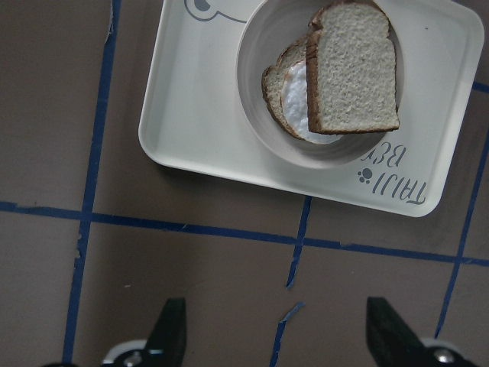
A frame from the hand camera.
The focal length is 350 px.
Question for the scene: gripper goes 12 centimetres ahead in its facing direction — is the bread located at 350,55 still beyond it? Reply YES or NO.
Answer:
YES
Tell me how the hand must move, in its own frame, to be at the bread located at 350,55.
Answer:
0.087 metres right, then 0.161 metres up, then 0.204 metres forward
